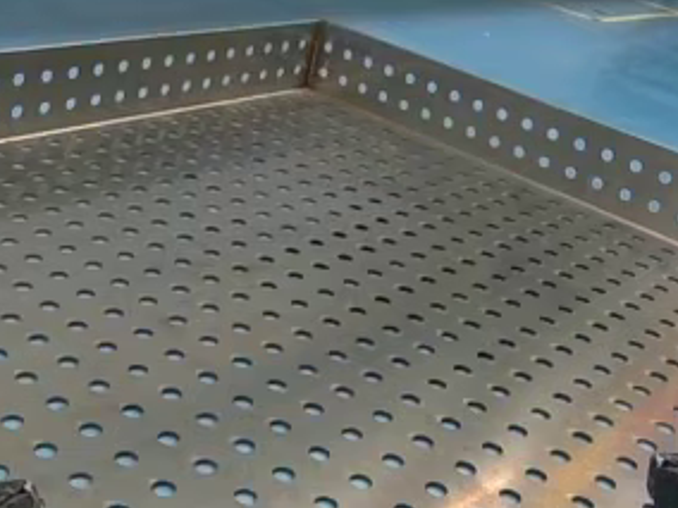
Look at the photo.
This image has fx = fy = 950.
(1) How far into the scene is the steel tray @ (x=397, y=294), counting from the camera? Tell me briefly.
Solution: 35.5 cm.
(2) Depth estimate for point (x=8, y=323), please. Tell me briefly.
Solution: 28.5 cm.
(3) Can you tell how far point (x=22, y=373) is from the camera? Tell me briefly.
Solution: About 26.4 cm.
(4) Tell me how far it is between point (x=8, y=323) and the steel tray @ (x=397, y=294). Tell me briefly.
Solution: ~14.3 cm
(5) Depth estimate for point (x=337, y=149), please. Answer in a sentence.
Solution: Its depth is about 49.1 cm.
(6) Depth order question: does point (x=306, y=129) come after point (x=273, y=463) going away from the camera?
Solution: yes
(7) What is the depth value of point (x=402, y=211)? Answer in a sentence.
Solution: Point (x=402, y=211) sits about 43.0 cm away.
